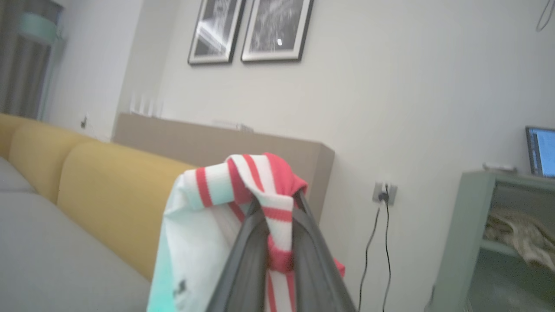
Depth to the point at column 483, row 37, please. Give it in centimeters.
~82.5 cm
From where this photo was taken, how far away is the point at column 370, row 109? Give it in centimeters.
~98.7 cm
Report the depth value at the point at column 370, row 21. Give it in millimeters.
~1019 mm
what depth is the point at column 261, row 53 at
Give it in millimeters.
~1259 mm
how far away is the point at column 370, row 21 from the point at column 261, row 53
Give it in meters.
~0.605 m
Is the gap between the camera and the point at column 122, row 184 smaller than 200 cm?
yep
